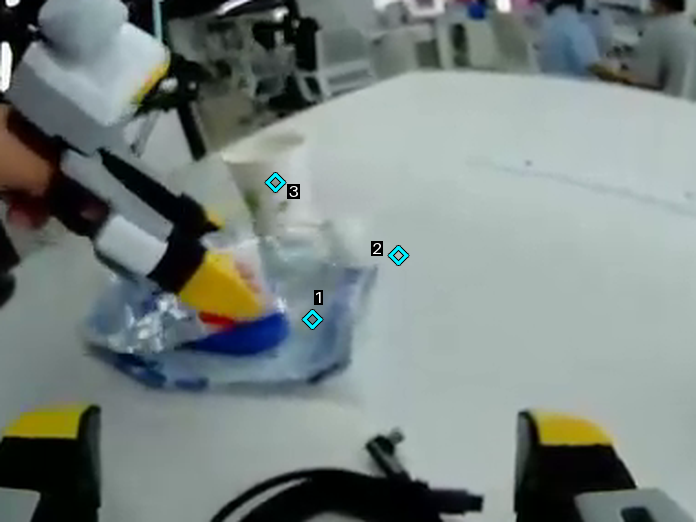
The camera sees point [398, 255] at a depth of 296mm.
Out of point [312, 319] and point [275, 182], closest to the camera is point [312, 319].
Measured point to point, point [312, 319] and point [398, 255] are 91mm apart.
